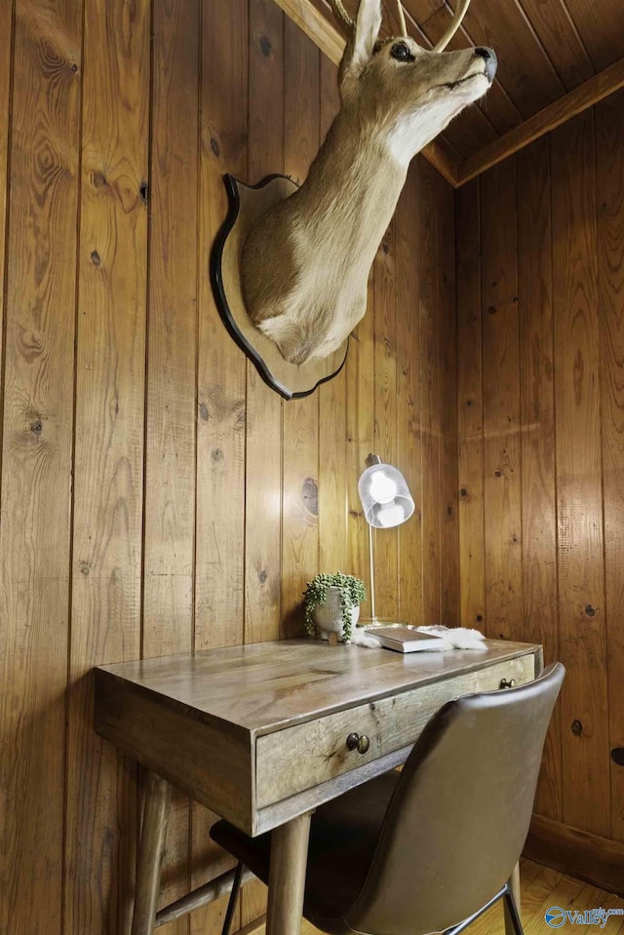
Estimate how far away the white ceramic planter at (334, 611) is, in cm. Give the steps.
Opposite edges: (337, 589), (337, 640)
Physical size ≈ 13.4 cm
Apparent size = 640 − 589 = 51 px
Focal length ≈ 570 px
Depth = focal length × physical size / apparent size = 570 × 13.4 / 51 = 149.8 cm
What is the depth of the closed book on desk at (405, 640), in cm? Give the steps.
Opposite edges: (365, 634), (444, 642)
Physical size ≈ 19.2 cm
Apparent size = √((444 − 365)² + (642 − 634)²) = 79 px
Depth = focal length × physical size / apparent size = 570 × 19.2 / 79 = 138.5 cm
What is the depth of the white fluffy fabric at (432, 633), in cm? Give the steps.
Opposite edges: (352, 635), (485, 638)
Physical size ≈ 33.9 cm
Apparent size = √((485 − 352)² + (638 − 635)²) = 133 px
Depth = focal length × physical size / apparent size = 570 × 33.9 / 133 = 145.3 cm
